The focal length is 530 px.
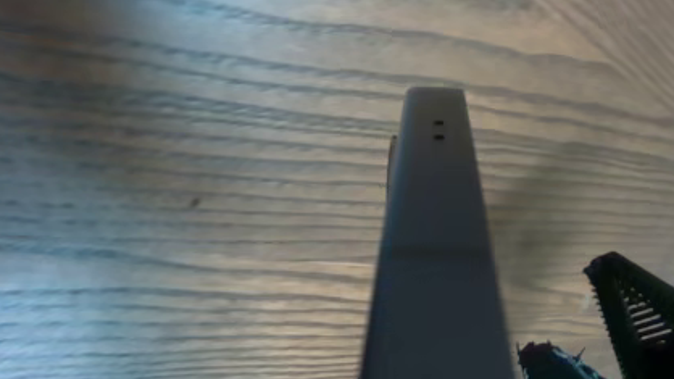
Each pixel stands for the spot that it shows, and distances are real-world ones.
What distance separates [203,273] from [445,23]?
114 millimetres

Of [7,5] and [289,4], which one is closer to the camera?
[7,5]

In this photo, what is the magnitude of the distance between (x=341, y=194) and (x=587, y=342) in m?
0.310

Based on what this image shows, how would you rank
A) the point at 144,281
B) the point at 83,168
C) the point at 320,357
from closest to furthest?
the point at 83,168
the point at 144,281
the point at 320,357

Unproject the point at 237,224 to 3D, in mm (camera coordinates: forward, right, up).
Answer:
(167, -30, -11)

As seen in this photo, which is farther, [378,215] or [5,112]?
[378,215]

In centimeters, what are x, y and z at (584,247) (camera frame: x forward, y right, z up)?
(31.2, 15.5, -3.6)

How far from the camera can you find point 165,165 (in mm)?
146

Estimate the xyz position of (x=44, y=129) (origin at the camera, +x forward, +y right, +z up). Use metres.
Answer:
(0.127, -0.066, 0.013)

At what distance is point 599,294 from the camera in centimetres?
24.8

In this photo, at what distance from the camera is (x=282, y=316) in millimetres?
195

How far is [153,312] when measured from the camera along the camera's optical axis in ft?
0.539

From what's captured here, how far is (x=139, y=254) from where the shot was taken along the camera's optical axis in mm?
153

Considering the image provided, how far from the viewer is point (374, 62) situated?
0.551 feet

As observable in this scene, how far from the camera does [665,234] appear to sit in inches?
15.10

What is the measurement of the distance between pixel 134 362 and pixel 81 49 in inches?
3.78

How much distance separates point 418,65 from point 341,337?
0.377 feet

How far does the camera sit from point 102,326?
6.19 inches

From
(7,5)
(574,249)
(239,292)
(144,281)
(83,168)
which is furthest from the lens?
(574,249)

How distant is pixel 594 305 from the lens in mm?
363

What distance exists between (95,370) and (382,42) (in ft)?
0.435

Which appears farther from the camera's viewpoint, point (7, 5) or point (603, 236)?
point (603, 236)

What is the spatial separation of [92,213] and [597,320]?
0.368 meters
